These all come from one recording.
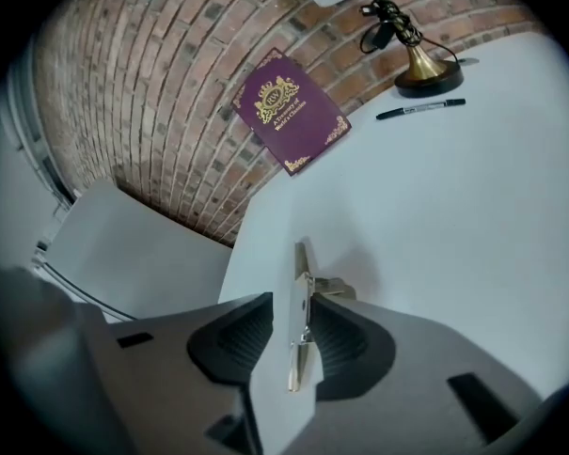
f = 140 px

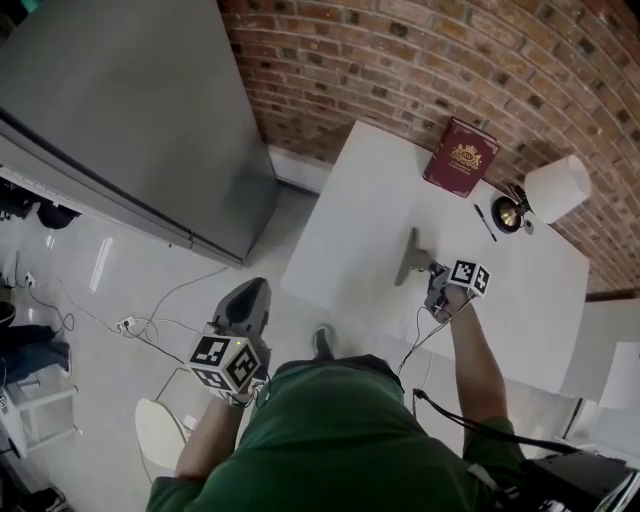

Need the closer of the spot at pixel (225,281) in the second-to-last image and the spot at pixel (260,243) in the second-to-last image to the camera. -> The spot at pixel (260,243) in the second-to-last image sits closer.
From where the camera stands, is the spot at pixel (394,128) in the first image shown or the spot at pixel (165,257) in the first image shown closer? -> The spot at pixel (394,128) in the first image shown is in front.
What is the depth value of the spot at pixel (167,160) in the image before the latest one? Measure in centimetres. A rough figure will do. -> 42 cm.
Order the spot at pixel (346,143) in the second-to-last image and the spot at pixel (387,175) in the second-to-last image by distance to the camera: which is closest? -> The spot at pixel (387,175) in the second-to-last image is in front.
